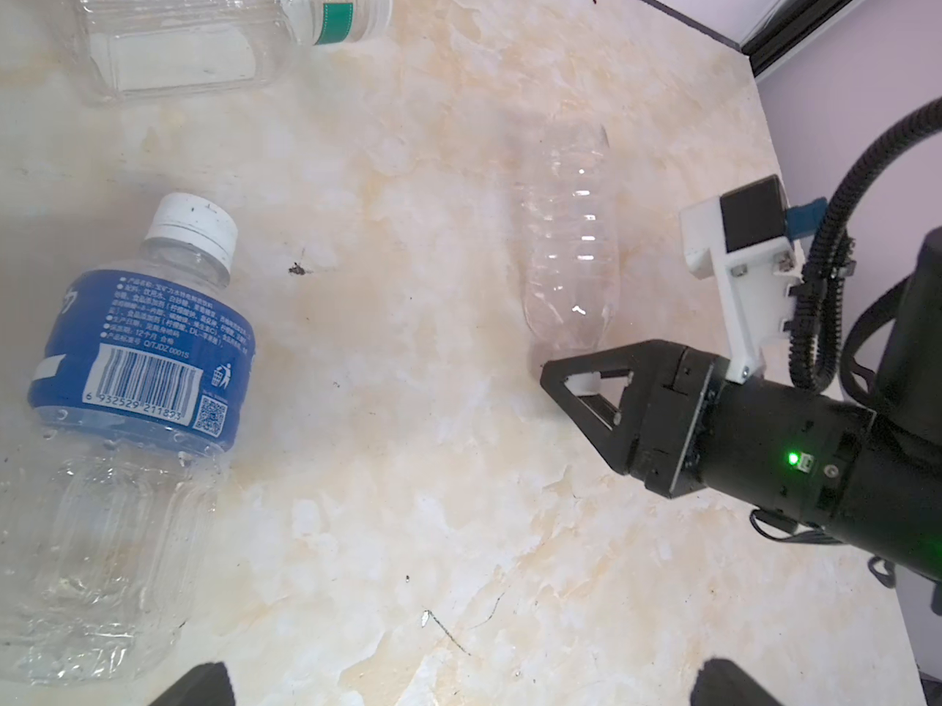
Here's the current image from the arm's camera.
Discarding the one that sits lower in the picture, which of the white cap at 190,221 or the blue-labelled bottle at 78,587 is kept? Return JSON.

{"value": "the white cap"}

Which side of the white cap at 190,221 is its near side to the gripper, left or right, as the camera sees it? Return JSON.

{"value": "right"}

